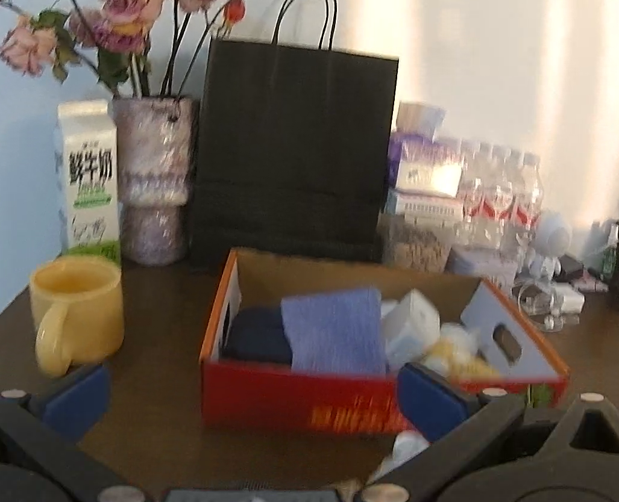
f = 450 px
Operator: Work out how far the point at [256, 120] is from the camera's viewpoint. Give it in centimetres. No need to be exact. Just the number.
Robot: 57
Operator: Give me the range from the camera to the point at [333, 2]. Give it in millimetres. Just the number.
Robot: 615
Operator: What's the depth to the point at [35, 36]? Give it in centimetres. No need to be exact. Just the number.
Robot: 40
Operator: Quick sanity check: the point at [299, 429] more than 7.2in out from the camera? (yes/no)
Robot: Yes.
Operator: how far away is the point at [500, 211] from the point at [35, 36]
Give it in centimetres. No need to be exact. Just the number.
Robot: 72
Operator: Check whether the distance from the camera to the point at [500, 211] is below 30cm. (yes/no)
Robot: No.
